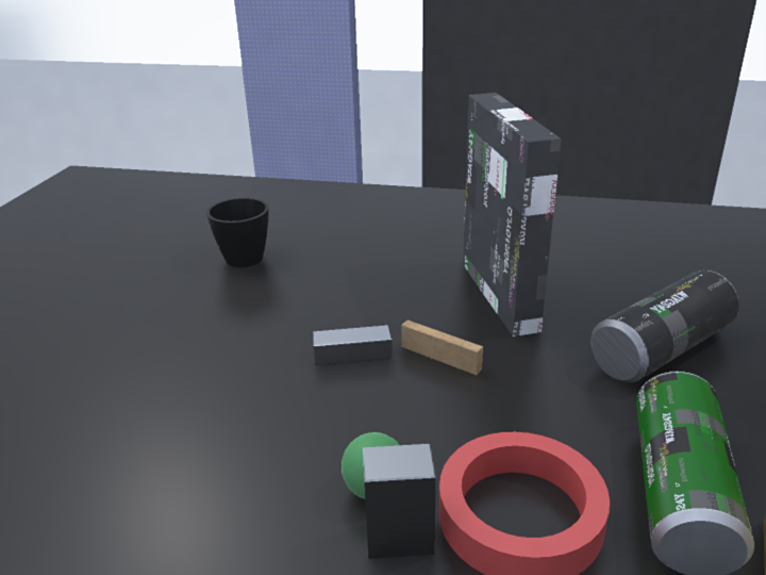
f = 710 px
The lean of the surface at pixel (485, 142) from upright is 0°.
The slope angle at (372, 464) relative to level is 0°.
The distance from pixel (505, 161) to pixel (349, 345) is 19.9 cm.
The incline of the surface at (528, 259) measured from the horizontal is 90°.
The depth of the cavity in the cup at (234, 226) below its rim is 5.5 cm.
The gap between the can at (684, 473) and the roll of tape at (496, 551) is 2.2 cm.
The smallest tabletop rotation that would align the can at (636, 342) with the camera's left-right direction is 37°.
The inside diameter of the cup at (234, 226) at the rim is 5.8 cm.
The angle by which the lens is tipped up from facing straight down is 60°.
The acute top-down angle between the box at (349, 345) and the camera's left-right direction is 7°.
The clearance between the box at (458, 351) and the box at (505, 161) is 5.7 cm.
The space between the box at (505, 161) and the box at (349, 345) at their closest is 10.8 cm.
